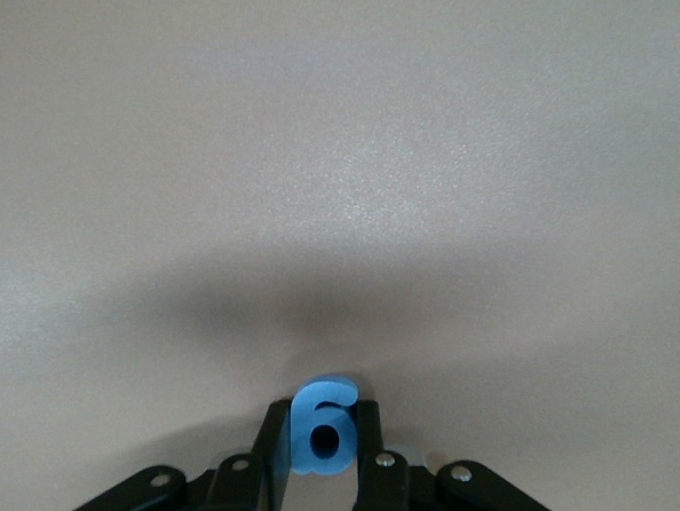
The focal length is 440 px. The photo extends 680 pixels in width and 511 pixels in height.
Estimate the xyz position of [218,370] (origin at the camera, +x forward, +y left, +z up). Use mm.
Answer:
(154, 42, -40)

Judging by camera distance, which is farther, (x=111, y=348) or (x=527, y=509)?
(x=111, y=348)

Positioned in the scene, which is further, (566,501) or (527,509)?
(566,501)

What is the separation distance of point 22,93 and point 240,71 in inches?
2.97

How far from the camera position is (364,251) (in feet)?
0.496

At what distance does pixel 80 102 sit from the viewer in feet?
0.505

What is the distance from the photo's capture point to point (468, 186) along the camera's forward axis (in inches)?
5.85

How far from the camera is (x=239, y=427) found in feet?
0.507

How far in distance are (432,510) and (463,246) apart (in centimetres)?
8.1

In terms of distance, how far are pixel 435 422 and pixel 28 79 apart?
0.183 m

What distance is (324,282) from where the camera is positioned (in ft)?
0.500

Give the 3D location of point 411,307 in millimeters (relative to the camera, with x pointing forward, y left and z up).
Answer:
(151, -24, -18)

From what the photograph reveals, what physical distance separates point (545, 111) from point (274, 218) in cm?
9.8

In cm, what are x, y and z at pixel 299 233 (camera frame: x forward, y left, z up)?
(15.2, 1.4, 0.8)

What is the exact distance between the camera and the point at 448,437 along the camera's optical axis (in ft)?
0.496

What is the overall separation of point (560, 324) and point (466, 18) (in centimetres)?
10.8

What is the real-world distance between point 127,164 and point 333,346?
0.094m

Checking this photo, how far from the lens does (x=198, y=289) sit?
6.07 inches

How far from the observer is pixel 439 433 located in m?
0.151

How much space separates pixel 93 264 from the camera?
6.12 inches

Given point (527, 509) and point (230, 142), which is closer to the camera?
point (527, 509)
